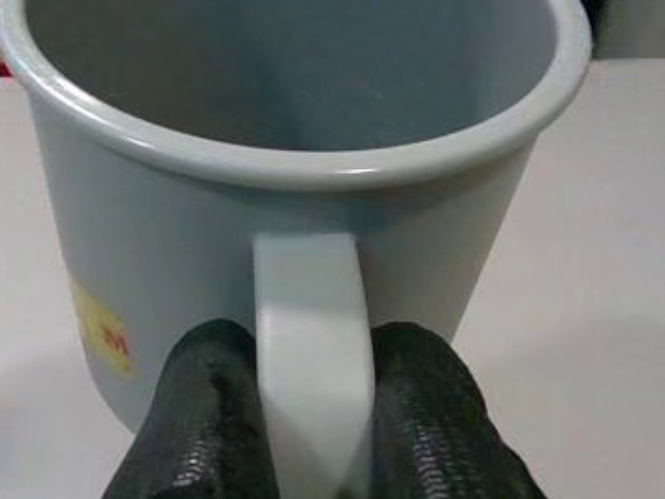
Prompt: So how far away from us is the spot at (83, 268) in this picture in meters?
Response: 0.119

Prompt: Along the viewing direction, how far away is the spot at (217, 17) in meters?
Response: 0.149

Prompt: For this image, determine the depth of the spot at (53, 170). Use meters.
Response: 0.107

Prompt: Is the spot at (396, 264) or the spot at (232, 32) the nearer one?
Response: spot at (396, 264)

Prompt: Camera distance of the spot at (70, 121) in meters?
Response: 0.090

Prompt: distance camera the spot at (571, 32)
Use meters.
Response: 0.108

